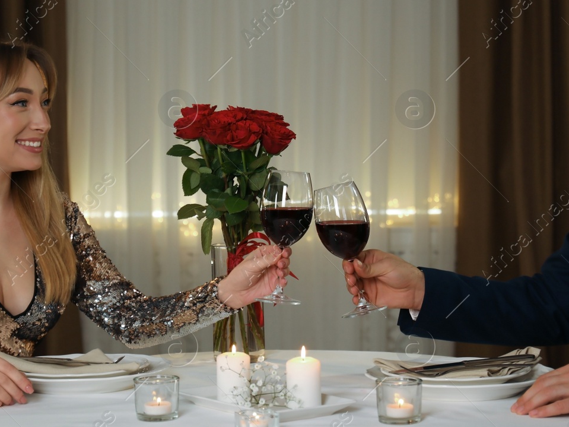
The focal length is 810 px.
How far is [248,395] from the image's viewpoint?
4.35ft

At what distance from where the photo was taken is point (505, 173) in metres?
3.97

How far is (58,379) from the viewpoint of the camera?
148cm

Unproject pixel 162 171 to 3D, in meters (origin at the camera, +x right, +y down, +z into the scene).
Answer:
(-0.61, -0.21, 4.05)

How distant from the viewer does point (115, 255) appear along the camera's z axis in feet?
13.2

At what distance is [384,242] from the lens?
4049 mm

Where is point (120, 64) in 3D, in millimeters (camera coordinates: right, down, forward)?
(-812, -739, 4035)

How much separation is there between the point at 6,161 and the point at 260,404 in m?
1.13

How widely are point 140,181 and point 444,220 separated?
5.01 feet

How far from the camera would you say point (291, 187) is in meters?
1.47

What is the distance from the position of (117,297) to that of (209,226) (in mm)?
312

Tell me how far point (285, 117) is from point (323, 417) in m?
2.91

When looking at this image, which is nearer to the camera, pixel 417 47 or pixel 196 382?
pixel 196 382

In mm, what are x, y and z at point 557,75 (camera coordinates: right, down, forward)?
(1347, -679, 3978)

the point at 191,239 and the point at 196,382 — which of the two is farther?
the point at 191,239

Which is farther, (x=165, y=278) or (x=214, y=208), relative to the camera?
(x=165, y=278)

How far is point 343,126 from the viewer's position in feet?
13.3

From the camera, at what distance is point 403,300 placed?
179 cm

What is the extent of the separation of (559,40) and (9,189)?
2857 mm

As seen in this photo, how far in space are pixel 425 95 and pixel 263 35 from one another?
865 millimetres

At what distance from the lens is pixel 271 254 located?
1.74m
